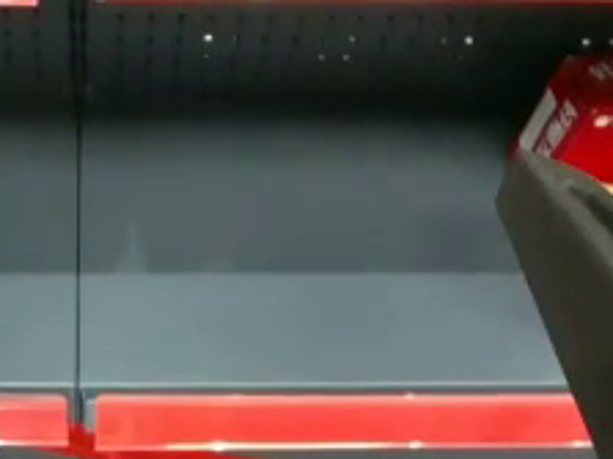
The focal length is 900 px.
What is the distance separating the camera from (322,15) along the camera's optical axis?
29.45 inches

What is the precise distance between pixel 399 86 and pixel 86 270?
12.76 inches

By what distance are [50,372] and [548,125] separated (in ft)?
1.387

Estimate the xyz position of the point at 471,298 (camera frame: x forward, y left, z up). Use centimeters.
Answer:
(74.9, -12.1, -5.1)

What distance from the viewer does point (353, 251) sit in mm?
747

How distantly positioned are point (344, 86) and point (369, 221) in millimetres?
133

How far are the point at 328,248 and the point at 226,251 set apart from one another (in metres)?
0.080

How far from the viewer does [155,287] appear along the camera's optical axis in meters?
0.692

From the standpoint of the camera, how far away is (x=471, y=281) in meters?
0.757

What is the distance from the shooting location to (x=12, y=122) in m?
0.746

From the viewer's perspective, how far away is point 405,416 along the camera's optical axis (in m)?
0.704

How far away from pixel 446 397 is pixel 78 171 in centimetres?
32.5

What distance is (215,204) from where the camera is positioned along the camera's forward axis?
744 mm

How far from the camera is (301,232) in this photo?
74.6 cm

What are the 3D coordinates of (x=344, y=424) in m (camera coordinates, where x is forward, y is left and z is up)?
(0.702, -0.026, -0.142)

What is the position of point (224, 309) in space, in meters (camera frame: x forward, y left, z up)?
(0.696, 0.061, -0.059)

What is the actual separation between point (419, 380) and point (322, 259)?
0.374ft

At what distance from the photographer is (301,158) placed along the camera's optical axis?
2.576ft
